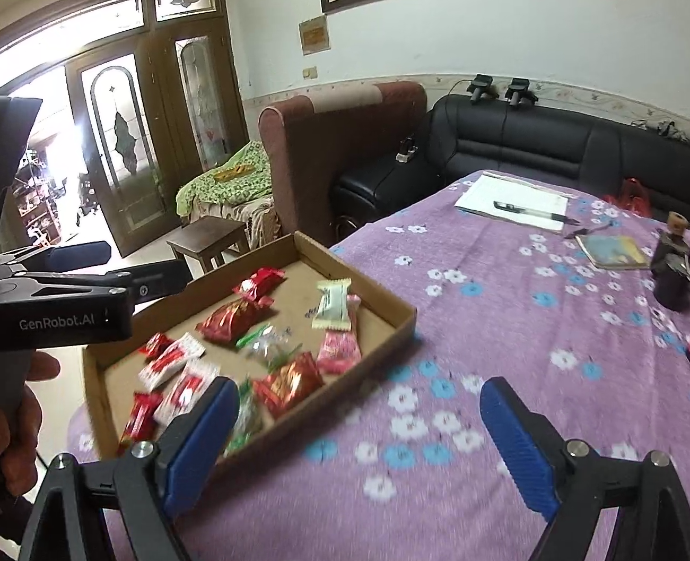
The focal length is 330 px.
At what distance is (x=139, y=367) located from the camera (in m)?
0.29

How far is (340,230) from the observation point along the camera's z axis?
5.005ft

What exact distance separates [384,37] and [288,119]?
1111 mm

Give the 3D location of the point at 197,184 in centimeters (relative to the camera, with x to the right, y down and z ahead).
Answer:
(-107.9, -69.7, 213.9)

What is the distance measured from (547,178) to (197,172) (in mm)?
2932

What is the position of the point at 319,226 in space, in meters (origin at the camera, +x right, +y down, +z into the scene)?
(-0.122, -0.250, 1.511)

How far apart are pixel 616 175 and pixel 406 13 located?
1.46m

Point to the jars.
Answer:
(673, 279)

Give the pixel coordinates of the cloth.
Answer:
(522, 356)

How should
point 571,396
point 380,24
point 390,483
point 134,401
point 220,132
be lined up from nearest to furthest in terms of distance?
point 390,483, point 571,396, point 134,401, point 380,24, point 220,132

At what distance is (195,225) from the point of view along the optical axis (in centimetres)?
143.0

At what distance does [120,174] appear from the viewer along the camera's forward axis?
2.29 metres

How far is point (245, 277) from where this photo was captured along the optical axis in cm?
38.2

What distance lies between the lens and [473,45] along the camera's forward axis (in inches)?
51.34

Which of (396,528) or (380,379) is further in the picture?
(380,379)

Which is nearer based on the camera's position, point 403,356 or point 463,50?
point 403,356

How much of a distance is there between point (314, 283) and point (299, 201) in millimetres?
1075

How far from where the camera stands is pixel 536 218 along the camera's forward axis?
1.507 feet

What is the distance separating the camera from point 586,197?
0.50 meters
